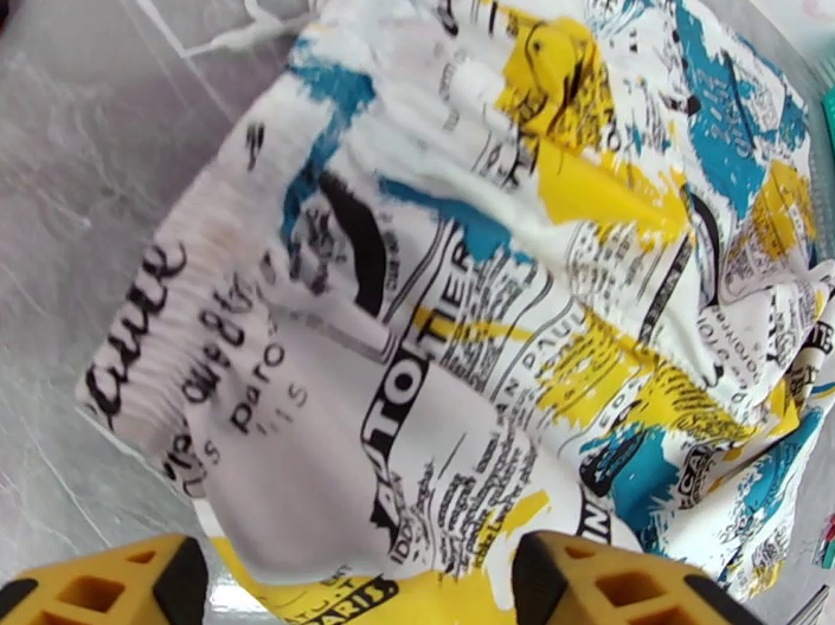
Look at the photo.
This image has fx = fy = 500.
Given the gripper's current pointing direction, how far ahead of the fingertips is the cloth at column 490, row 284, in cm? 8.9 cm in the pointing direction.
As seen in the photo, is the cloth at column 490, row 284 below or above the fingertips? The cloth at column 490, row 284 appears above the fingertips in the photo.
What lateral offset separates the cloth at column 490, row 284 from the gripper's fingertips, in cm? 4.1 cm right, roughly.
